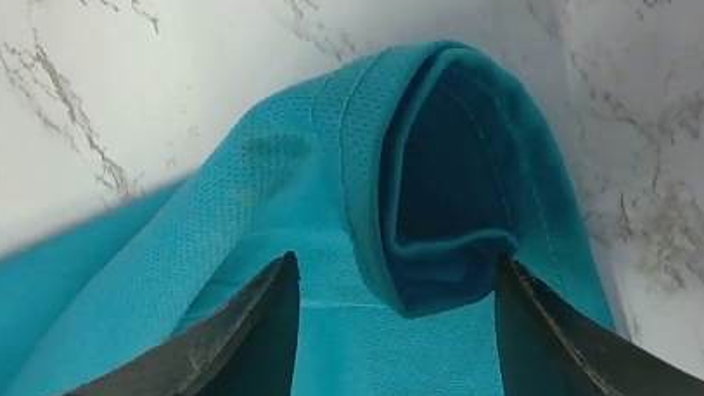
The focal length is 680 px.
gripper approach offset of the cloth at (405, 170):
0.6 in
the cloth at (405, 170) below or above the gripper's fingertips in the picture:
above
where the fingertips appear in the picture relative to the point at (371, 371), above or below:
above
